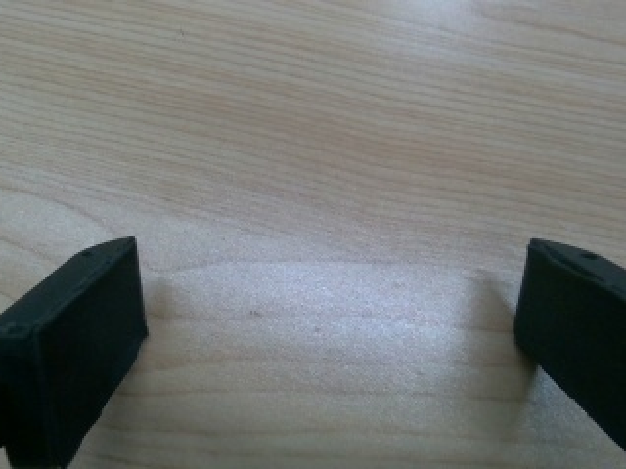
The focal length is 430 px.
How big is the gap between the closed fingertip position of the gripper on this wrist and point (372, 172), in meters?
0.026

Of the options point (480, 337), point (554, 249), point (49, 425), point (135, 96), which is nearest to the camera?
point (49, 425)

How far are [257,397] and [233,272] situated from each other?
0.029 meters

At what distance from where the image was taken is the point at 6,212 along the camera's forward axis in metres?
0.106

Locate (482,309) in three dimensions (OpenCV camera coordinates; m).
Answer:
(0.040, 0.018, 0.103)

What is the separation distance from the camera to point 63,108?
11.9cm

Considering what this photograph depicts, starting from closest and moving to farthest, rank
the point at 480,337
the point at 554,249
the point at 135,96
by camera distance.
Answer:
1. the point at 554,249
2. the point at 480,337
3. the point at 135,96

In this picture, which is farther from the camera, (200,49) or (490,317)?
(200,49)

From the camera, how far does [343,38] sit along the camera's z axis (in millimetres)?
132

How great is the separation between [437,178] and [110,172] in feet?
0.288

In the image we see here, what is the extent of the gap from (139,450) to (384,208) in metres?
0.080

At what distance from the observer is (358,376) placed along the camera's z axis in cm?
9.6

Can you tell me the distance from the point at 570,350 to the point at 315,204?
63 mm

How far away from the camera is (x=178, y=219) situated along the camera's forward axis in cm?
10.8

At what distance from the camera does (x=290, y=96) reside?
12.3 cm

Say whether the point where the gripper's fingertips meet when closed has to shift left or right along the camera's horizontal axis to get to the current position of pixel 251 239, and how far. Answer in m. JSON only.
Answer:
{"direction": "left", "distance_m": 0.018}

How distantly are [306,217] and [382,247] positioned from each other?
21mm

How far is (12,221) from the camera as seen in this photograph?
4.13 inches

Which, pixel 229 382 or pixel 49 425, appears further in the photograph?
pixel 229 382

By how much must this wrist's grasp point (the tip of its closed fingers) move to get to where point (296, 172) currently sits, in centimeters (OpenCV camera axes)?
(-0.7, -2.3, 0.1)

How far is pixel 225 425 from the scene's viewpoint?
90 millimetres

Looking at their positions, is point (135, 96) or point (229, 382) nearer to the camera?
point (229, 382)

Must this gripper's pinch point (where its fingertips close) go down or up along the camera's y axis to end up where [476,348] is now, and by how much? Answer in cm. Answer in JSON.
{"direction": "down", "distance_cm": 2.0}

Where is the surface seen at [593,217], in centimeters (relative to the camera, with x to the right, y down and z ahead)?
(7.3, -0.4, 11.3)

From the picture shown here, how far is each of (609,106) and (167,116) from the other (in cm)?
12.7

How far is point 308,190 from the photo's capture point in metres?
0.112

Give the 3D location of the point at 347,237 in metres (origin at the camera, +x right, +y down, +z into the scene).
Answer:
(0.008, 0.001, 0.108)
